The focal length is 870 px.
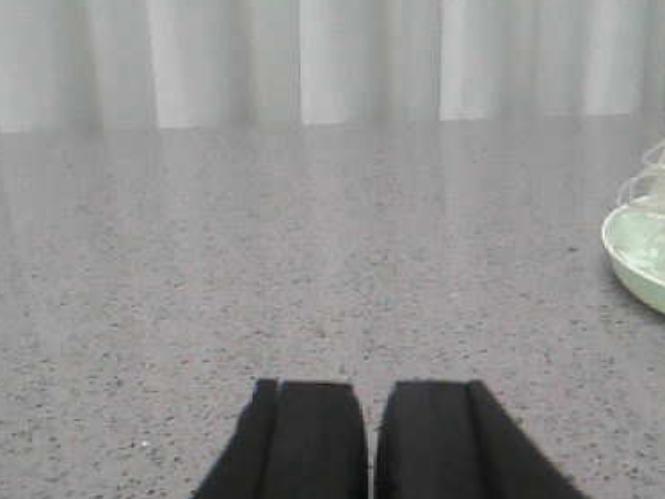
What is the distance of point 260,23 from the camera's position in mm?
782

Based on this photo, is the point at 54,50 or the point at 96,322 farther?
the point at 54,50

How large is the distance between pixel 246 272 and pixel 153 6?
0.403m

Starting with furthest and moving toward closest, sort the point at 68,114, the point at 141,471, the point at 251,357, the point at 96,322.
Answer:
the point at 68,114
the point at 96,322
the point at 251,357
the point at 141,471

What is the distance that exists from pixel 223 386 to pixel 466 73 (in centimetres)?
49.7

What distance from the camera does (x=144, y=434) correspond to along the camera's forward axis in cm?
31.4

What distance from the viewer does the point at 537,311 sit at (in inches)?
15.36

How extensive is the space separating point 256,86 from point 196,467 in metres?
0.558

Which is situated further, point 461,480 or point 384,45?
point 384,45

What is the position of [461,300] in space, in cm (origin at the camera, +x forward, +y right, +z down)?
(40.6, 6.0, 2.4)

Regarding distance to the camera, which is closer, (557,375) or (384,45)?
(557,375)

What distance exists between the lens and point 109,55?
802 mm

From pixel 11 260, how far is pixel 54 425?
0.194 m

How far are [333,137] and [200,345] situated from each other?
38.9cm

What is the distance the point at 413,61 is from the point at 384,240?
335 millimetres

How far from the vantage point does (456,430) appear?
0.103 metres

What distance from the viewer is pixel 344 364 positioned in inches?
13.93

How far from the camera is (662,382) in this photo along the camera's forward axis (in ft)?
1.066

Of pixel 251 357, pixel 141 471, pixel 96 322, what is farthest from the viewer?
pixel 96 322

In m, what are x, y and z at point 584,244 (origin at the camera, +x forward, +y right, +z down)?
(0.465, 0.136, -0.003)

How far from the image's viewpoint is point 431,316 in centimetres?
39.1

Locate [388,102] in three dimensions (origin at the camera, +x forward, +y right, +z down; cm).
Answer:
(79.7, 5.2, -13.6)

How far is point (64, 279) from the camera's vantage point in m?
0.463
